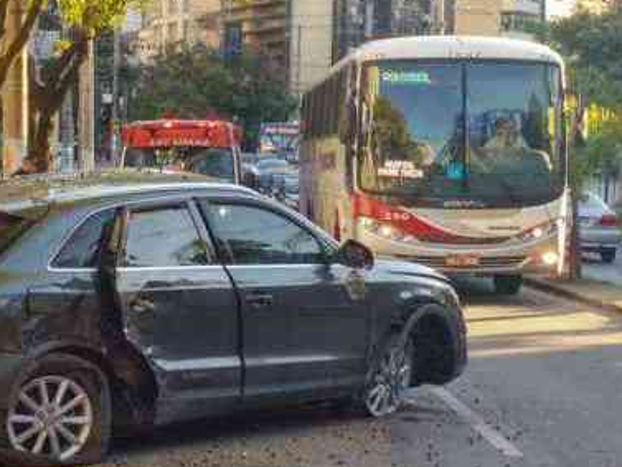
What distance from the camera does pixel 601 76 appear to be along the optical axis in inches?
793

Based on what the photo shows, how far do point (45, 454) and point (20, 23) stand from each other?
11.0m

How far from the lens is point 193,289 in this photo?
8.85 m

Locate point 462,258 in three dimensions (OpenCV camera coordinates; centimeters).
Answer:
(187, 30, 1830)

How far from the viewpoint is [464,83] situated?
61.1 feet

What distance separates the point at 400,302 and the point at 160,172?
190 cm

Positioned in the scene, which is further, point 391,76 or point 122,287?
point 391,76

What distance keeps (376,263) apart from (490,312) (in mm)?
7936

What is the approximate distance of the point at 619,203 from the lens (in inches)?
2459

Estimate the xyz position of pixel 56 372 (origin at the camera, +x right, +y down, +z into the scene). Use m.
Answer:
(-1.42, 0.77, 8.22)

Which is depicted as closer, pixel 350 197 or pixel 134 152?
pixel 350 197

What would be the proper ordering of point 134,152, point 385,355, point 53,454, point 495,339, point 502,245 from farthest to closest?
1. point 134,152
2. point 502,245
3. point 495,339
4. point 385,355
5. point 53,454

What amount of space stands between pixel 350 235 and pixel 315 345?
931 centimetres

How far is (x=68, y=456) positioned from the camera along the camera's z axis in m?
8.31

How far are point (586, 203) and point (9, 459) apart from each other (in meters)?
21.9

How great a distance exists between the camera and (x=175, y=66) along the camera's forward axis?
78.8m

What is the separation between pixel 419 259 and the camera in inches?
725

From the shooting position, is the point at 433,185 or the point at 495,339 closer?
the point at 495,339

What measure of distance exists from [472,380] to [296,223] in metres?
3.09

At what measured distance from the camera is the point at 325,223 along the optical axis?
72.3ft

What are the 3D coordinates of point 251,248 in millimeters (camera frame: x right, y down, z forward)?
(-375, 94, 9344)

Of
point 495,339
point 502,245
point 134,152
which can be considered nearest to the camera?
point 495,339

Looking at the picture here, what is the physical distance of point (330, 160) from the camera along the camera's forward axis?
842 inches
